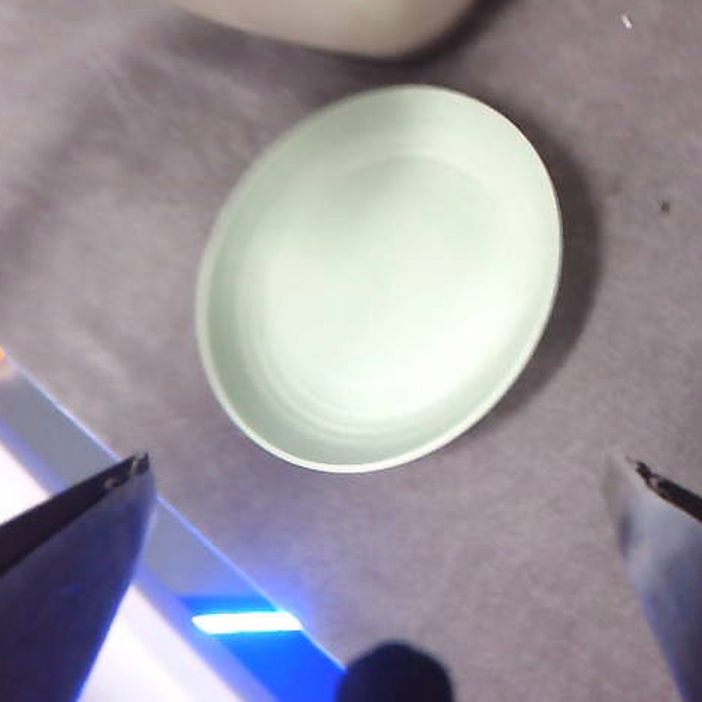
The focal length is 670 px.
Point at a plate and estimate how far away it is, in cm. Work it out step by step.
Pixel: (380, 277)
Opposite edges: (266, 448), (492, 109)
Apparent size = √((492 - 266)² + (448 - 109)²) = 407 px
Real size ≈ 19.7 cm
Distance = focal length · real size / apparent size = 670 · 19.7 / 407 = 32.4 cm
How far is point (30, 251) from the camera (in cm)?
49.1
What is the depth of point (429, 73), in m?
0.372
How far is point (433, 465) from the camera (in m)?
0.318
